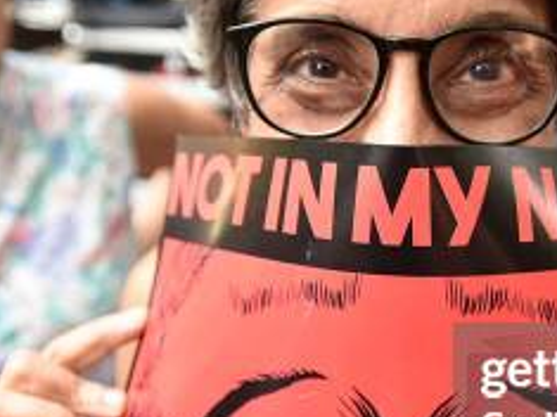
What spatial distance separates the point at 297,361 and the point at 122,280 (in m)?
0.86

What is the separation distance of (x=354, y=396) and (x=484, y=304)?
12 cm

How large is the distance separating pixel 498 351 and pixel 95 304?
918mm

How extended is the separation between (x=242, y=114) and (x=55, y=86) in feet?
2.05

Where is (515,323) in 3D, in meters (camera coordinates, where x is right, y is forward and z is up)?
(0.18, 0.71, -0.09)

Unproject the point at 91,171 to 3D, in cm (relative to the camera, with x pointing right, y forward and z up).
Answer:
(-31, 157, 6)

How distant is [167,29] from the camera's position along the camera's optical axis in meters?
5.00

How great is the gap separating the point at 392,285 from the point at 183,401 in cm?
20

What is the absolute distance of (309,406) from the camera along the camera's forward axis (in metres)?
0.72

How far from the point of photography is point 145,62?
16.4ft

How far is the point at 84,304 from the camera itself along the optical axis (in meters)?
1.50

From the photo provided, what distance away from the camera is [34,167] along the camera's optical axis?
1542 mm

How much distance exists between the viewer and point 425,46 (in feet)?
2.96

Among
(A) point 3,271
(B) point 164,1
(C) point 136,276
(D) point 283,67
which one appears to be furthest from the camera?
(B) point 164,1

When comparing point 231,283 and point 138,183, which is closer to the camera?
point 231,283

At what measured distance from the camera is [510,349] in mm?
711

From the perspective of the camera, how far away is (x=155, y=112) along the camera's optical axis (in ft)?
5.51

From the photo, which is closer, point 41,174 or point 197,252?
point 197,252

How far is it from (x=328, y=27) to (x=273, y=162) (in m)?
0.24

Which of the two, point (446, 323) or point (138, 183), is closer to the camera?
point (446, 323)

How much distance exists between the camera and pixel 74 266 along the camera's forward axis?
1513mm

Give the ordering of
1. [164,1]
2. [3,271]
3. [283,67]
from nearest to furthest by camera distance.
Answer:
[283,67] < [3,271] < [164,1]

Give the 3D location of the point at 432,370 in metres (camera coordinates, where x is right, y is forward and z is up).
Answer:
(0.12, 0.71, -0.12)
